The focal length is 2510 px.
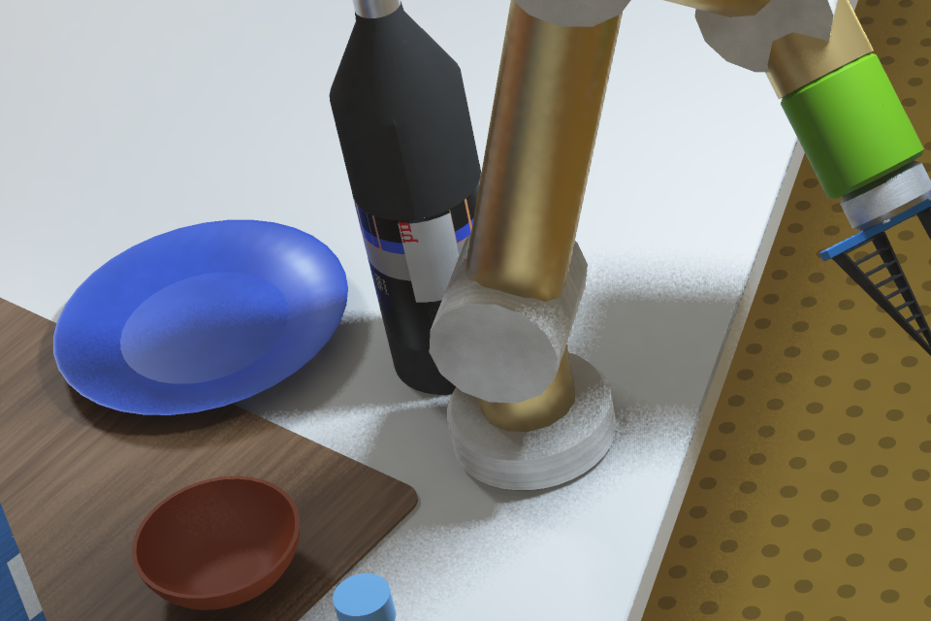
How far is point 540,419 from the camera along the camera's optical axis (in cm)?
164.9

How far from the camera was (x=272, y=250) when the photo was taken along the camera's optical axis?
6.193 ft

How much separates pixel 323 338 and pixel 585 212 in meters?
0.23

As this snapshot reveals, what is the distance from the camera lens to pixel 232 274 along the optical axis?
6.187 feet

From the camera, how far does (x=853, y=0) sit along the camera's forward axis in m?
2.07

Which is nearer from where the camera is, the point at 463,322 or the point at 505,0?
the point at 463,322

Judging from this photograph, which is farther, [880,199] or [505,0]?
[505,0]

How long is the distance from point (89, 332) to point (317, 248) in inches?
7.07

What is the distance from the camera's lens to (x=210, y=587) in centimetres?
163.1

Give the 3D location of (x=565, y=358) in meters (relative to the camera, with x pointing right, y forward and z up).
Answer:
(0.066, 1.644, -0.031)

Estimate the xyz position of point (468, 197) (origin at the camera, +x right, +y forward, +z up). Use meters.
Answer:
(0.002, 1.662, 0.075)

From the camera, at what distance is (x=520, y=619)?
1573mm

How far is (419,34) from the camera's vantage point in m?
1.61

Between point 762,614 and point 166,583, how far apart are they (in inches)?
46.90

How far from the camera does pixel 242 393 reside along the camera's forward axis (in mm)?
1758

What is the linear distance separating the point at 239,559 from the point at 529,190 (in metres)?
0.33

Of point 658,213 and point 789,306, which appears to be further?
point 789,306
